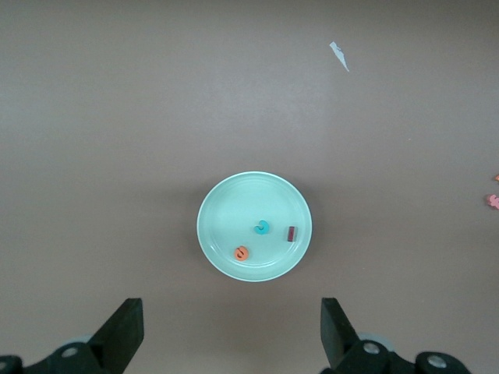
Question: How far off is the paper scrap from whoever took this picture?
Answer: 49cm

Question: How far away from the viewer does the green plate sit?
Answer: 53cm

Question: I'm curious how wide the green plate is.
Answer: 20cm

